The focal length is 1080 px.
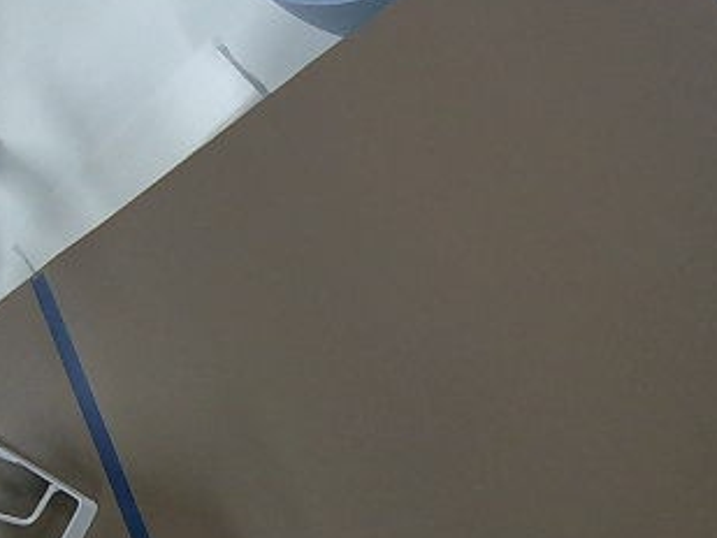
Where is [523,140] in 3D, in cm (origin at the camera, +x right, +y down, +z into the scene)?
(8.4, -6.5, 55.2)

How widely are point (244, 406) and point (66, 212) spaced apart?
321 mm

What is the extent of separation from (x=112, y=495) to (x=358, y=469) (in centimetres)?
14.4

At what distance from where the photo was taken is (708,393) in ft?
1.517

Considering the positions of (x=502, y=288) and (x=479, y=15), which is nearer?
(x=502, y=288)

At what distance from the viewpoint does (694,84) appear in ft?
1.722

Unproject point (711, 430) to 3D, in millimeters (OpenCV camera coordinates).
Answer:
(152, 69, 455)

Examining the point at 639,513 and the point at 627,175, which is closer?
the point at 639,513

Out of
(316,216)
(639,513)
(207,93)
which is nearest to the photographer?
(639,513)

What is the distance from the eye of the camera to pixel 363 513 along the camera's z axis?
0.508 meters

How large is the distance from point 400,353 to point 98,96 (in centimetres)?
42.3

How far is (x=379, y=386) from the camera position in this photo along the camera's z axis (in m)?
0.531

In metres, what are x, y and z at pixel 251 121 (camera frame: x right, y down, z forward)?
(-0.061, -0.084, 0.633)

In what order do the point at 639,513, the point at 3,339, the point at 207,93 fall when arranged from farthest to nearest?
the point at 207,93
the point at 3,339
the point at 639,513

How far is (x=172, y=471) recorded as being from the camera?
56.2cm

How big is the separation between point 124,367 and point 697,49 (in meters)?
0.344

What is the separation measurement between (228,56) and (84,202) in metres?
0.151

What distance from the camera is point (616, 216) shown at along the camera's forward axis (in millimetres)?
515

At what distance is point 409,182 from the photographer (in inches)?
22.52

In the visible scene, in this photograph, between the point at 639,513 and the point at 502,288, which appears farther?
the point at 502,288

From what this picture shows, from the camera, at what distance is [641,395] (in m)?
0.474

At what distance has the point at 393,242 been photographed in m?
0.561

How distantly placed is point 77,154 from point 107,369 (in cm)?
28.0
